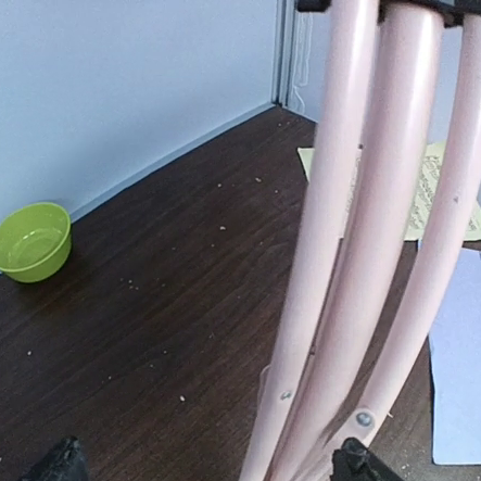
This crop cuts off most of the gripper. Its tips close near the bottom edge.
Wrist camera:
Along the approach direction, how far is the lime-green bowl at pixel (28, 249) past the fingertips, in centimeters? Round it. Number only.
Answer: 35
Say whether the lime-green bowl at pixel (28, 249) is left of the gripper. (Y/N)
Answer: Y
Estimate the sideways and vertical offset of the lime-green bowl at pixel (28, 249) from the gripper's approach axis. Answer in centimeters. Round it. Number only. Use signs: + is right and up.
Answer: [-24, -7]
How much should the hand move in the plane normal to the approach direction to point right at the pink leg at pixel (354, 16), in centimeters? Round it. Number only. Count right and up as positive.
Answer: [4, 12]
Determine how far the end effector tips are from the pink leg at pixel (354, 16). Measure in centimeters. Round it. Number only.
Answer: 13
